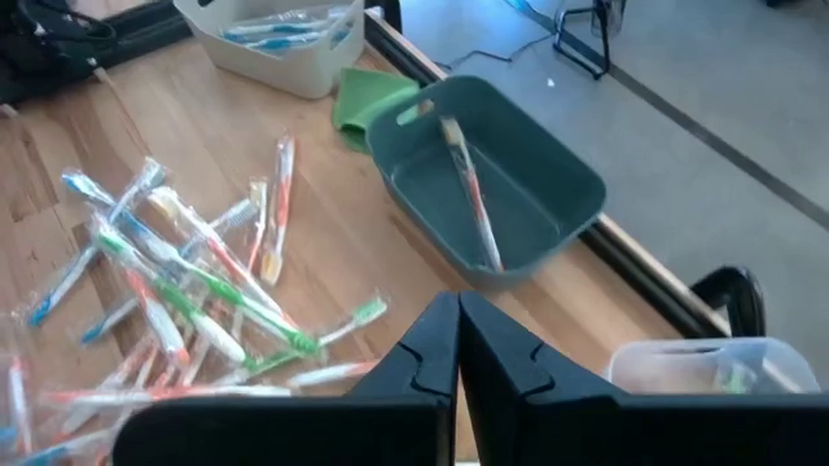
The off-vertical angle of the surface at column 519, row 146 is 9°.
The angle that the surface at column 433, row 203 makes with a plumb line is 89°.
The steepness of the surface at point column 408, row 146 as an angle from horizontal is 78°.
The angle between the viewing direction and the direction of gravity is 30°.
